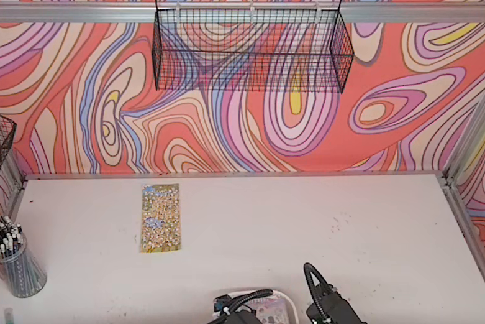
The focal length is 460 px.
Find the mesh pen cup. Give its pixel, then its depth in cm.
(25, 278), 95.7 cm
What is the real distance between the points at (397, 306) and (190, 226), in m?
0.503
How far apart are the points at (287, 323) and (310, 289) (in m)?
0.226
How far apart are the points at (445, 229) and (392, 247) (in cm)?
15.5
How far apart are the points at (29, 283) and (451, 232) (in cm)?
99.4
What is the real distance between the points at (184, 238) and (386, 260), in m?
0.476
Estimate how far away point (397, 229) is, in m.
1.116
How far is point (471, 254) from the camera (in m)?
1.074
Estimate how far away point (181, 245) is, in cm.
108.3
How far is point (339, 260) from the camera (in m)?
1.058
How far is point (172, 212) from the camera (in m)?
1.146
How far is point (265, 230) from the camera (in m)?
1.112
